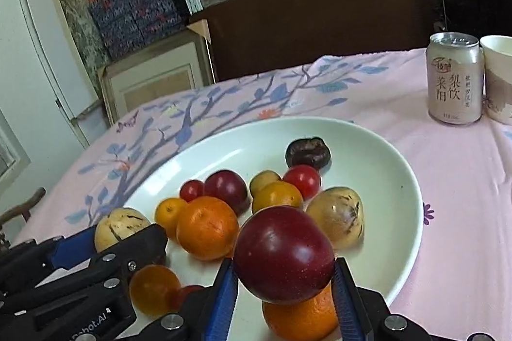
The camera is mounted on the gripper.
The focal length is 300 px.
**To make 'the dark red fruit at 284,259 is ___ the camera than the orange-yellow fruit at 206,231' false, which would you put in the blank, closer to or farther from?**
farther from

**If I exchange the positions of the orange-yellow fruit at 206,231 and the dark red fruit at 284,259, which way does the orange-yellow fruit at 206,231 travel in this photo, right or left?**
right

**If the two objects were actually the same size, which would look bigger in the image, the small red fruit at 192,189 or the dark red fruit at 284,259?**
the dark red fruit

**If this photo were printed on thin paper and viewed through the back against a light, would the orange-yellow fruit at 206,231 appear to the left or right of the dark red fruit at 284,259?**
right

